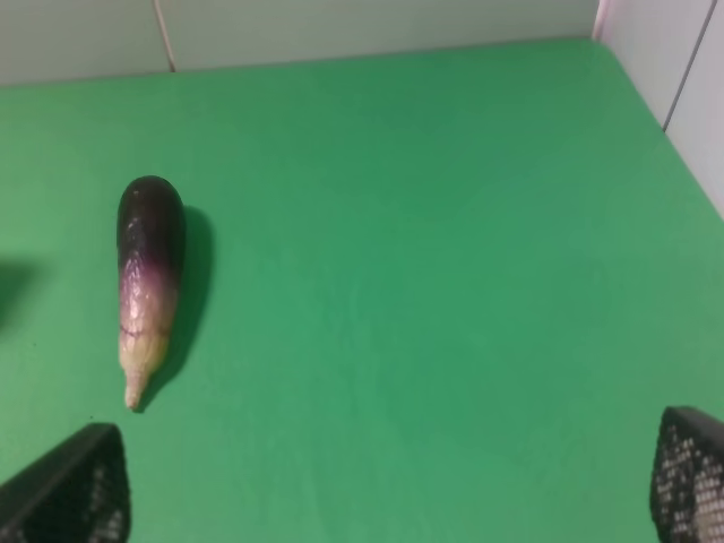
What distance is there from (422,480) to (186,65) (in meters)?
0.452

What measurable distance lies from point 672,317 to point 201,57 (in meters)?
0.461

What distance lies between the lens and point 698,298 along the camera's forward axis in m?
0.470

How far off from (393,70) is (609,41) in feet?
0.701

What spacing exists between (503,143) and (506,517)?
32.2 cm

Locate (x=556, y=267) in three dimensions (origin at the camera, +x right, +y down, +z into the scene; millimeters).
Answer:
(136, -4, 489)

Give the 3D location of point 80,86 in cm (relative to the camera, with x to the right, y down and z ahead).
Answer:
(-25.9, -17.1, 63.8)

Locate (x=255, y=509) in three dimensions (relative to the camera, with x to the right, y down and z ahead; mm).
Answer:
(-59, 128, 375)

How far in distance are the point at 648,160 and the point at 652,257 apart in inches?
4.41

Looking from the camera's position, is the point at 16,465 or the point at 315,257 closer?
the point at 16,465

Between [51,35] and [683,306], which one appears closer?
[683,306]

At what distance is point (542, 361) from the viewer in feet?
1.431

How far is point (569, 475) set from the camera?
386 millimetres

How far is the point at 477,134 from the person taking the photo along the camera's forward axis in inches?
23.22

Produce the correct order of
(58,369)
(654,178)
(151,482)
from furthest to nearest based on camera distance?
1. (654,178)
2. (58,369)
3. (151,482)

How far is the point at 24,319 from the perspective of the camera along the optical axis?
1.515 feet

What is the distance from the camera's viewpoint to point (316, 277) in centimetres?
48.3

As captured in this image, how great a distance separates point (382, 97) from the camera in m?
0.625

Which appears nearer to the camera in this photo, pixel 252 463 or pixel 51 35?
pixel 252 463

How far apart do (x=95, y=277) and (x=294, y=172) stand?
0.173m

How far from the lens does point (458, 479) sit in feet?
1.265

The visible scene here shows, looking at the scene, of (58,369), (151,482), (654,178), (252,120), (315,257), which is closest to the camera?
(151,482)

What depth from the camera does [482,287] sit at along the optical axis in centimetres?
47.6
